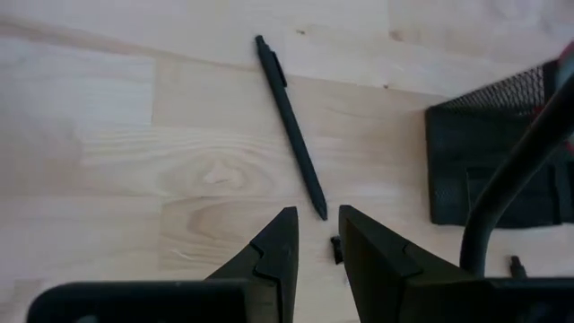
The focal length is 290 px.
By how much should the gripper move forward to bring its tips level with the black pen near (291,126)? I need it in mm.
Roughly 117mm
